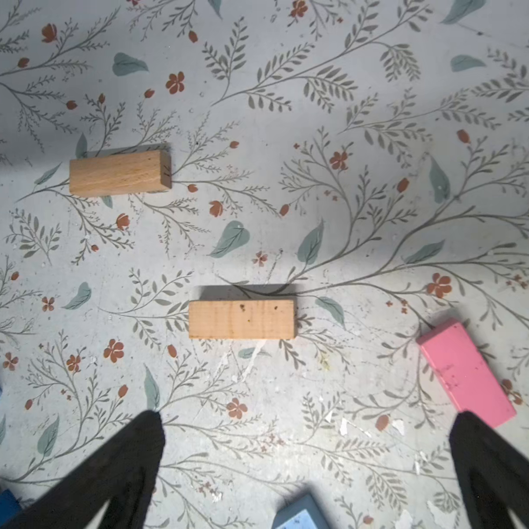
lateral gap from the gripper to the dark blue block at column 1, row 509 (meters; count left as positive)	+0.23
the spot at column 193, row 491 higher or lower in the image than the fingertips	lower
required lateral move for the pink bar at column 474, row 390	right
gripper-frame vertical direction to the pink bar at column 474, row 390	down
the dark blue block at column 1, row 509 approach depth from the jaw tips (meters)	0.06
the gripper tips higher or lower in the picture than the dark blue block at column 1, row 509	higher
